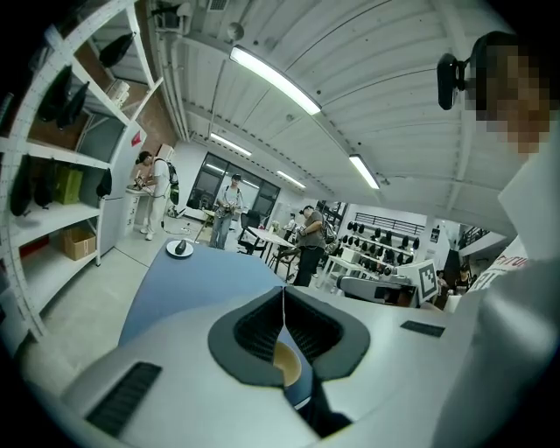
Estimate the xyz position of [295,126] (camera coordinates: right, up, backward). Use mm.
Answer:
(290, 1833, -2215)

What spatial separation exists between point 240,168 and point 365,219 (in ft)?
17.60

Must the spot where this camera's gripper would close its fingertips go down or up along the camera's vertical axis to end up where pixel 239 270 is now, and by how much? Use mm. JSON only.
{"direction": "down", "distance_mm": 189}

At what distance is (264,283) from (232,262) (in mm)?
215

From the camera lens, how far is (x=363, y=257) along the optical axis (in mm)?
3004

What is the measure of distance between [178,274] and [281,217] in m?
4.37

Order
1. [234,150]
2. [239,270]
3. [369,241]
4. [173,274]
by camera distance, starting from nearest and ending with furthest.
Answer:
[173,274]
[239,270]
[369,241]
[234,150]

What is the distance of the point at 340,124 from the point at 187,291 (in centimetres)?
258.8

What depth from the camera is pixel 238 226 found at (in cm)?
466.0

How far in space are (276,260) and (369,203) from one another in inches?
135.59

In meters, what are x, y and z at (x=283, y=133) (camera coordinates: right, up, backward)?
(0.081, 1.920, -2.564)

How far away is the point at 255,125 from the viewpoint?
2.56 meters

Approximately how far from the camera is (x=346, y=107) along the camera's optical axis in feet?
4.49

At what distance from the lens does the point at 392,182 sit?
248.7cm

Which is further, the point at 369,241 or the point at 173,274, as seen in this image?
the point at 369,241

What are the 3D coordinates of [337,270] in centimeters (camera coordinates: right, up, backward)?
(173.4, -150.3, -369.7)

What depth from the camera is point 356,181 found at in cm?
330.1

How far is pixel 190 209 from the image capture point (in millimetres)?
4081

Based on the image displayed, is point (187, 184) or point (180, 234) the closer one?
point (180, 234)

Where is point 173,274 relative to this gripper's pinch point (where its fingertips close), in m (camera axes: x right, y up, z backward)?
(-0.375, -0.129, -0.255)

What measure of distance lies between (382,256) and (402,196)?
67.42 inches

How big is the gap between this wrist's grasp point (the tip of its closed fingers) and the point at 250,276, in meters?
0.55

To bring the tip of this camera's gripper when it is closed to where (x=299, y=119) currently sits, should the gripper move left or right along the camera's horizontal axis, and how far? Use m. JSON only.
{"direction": "right", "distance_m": 0.335}

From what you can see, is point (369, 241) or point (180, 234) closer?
point (180, 234)

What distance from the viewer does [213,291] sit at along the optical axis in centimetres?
38.5

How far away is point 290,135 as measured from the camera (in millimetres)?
2545

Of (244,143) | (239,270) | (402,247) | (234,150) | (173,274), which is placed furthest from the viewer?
(234,150)
